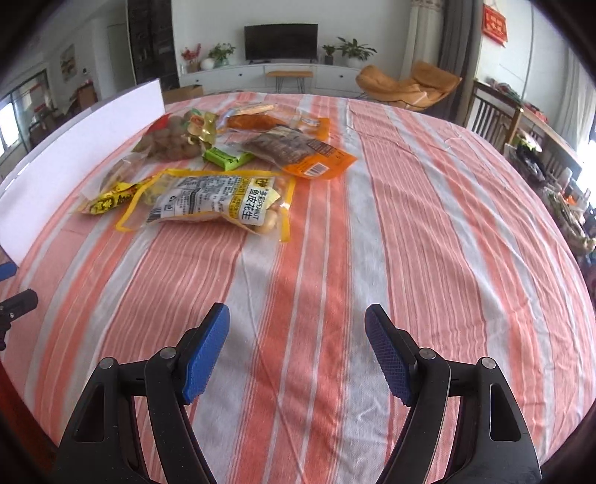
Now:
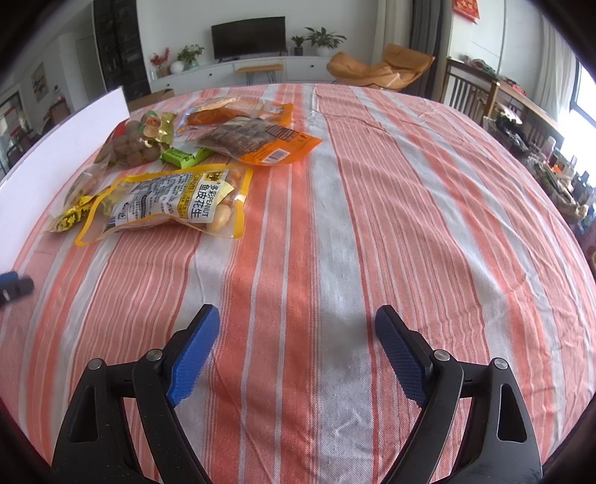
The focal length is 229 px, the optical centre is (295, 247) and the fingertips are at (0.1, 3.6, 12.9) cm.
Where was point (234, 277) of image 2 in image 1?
[280, 276]
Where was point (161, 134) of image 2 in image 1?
[204, 134]
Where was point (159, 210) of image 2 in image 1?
[209, 208]
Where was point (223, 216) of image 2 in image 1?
[272, 220]
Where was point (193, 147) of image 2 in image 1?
[237, 151]
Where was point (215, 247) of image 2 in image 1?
[261, 247]
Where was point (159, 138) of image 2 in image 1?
[202, 137]
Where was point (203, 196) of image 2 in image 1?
[253, 200]
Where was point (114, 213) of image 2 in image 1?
[160, 204]
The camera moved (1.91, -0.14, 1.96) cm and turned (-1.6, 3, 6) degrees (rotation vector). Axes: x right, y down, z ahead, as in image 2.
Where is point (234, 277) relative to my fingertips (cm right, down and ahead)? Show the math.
Same point in image 1: (280, 276)
Lens distortion: small
Corrected for the turn = (280, 276) rotated by (1.6, -3, -6) degrees = (271, 272)
Parallax in x = 271 - 234 = 37 px
Pixels from centre = 271 - 295 = -24 px
Depth = (focal length * move right - pixels from centre * move ahead) / parallax = (229 * 1.91 - (-24) * 1.96) / 37 = (437.39 - (-47.04)) / 37 = 484.43 / 37 = 13.1 cm
Right of the camera = (x - centre x) * depth / focal length = (234 - 295) * 13.1 / 229 = -3.5 cm
Down from the camera = (y - centre y) * depth / focal length = (277 - 247) * 13.1 / 229 = 1.7 cm
Offset = (right, down, depth) - fingertips = (-3.5, 1.7, 13.1) - (0.1, 3.6, 12.9) = (-3.6, -1.9, 0.2) cm
Between the fingers? maybe
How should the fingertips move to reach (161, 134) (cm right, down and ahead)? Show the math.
Same point in image 1: (204, 134)
Lens distortion: too large to triangulate
Depth by eye ≈ 21.2 cm
Right of the camera ≈ -15.8 cm
Down from the camera ≈ -13.3 cm
Offset = (right, down, depth) - fingertips = (-15.8, -13.3, 21.2) - (0.1, 3.6, 12.9) = (-15.9, -16.9, 8.3) cm
Between the fingers? no
